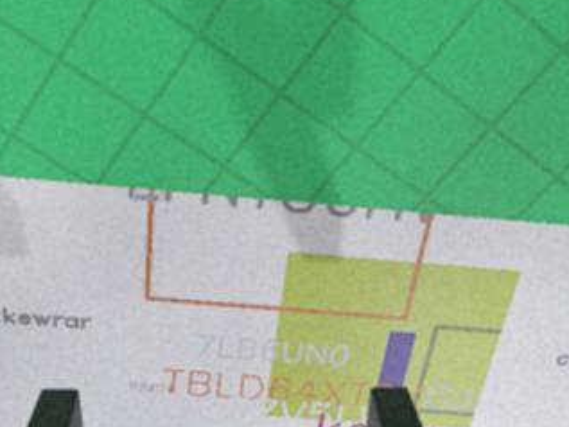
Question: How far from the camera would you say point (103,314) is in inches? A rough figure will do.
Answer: 8 inches.

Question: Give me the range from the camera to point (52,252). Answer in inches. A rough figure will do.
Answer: 8 inches.

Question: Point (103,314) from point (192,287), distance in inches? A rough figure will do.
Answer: 1 inch.

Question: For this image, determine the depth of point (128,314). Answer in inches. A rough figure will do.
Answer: 8 inches.

